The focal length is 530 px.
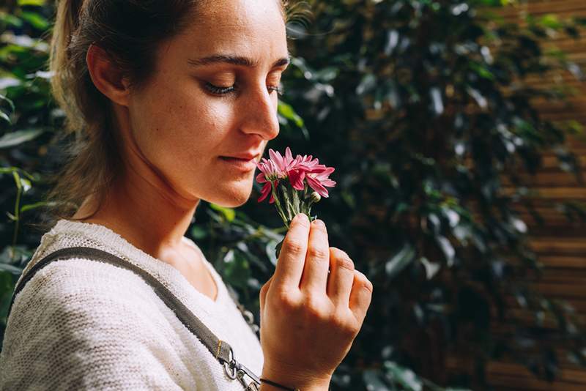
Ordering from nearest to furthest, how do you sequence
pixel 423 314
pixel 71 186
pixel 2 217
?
pixel 71 186 < pixel 2 217 < pixel 423 314

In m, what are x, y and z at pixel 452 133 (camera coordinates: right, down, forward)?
(0.52, -0.20, 1.74)

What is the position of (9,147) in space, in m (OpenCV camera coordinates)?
(-0.61, -0.10, 1.16)

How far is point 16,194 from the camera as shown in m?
1.14

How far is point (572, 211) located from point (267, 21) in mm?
1592

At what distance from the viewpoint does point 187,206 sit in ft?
2.59

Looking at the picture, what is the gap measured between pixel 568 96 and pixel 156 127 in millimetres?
1746

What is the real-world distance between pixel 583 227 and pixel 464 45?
81 cm

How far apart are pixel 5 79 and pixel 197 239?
48 cm

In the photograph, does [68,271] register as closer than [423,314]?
Yes

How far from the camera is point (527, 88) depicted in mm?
1765

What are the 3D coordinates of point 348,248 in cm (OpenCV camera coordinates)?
(16, 15, 152)

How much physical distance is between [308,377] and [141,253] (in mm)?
270

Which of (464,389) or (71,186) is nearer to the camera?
(71,186)

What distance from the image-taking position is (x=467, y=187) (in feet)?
5.47

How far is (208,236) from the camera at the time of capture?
1.15 meters

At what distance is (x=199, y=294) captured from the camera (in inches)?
28.9

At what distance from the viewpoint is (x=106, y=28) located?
0.71 meters

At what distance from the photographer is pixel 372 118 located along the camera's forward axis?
2.09 m

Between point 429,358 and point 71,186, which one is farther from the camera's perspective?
point 429,358

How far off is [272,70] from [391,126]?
1.09m

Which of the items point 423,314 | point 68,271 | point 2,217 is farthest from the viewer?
point 423,314

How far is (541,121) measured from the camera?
1857 mm
